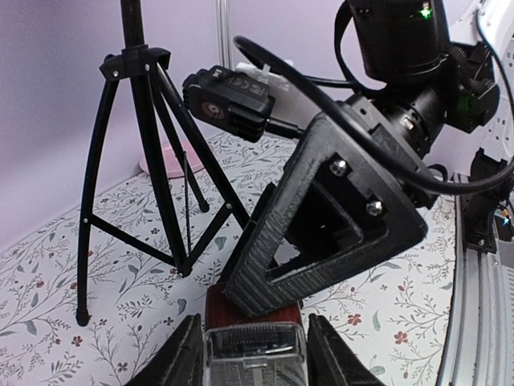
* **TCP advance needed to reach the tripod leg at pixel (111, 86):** 17.0 cm
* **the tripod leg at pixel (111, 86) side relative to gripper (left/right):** Left
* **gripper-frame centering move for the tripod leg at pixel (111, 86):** Left 13.1 cm and up 7.9 cm
